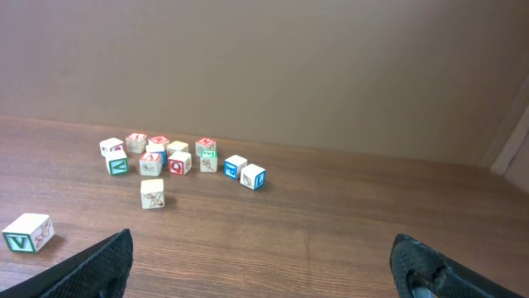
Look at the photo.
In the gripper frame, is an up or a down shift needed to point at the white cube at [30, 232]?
down
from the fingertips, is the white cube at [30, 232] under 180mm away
no
